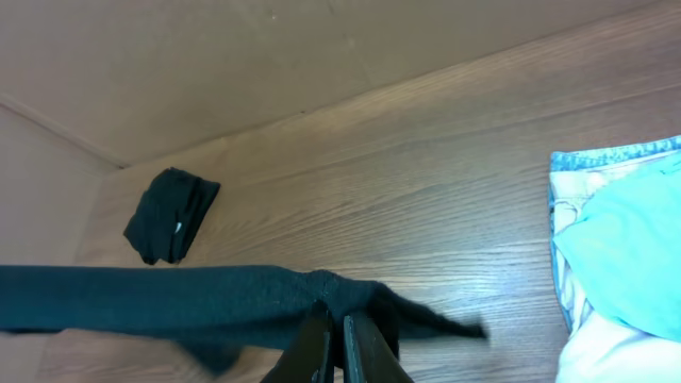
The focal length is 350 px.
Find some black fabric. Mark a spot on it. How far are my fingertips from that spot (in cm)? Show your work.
Where the fingertips would meet: at (336, 316), depth ≈ 9.5 cm
Black fabric: at (178, 197), depth ≈ 81.4 cm
Ahead = object depth − fingertip depth = 81.4 − 9.5 = 71.9 cm
Right of the fingertips ≈ -37.6 cm
Down from the fingertips ≈ -1.8 cm
Straight-line distance = √(ahead² + right² + down²) = √(71.9² + (-37.6)² + (-1.8)²) = 81.2 cm
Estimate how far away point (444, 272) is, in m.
0.54
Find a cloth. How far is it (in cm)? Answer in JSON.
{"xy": [620, 244], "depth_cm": 42.2}
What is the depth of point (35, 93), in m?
0.80
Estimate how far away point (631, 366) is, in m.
0.38
